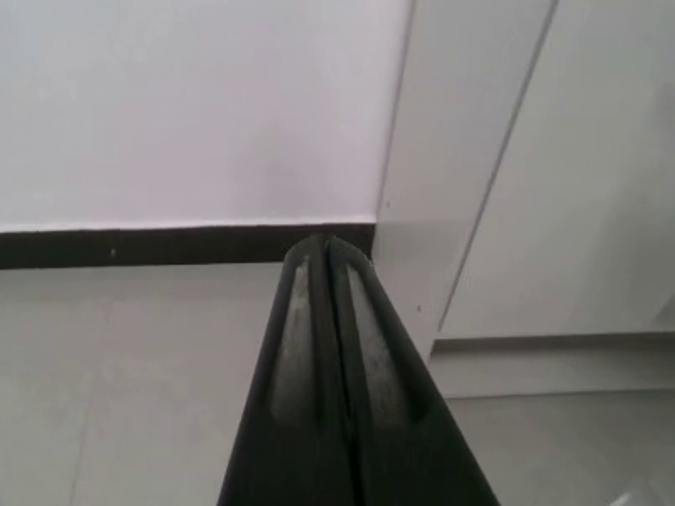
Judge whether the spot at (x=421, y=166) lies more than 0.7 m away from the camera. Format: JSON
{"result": false}
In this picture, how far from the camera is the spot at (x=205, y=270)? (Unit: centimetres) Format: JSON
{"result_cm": 69.0}
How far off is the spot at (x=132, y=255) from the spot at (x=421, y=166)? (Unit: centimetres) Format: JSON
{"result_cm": 36.4}
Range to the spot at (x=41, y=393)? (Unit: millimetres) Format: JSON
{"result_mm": 548}
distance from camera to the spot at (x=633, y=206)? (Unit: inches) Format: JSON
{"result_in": 18.0}
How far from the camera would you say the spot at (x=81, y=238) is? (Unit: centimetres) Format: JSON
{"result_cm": 63.2}
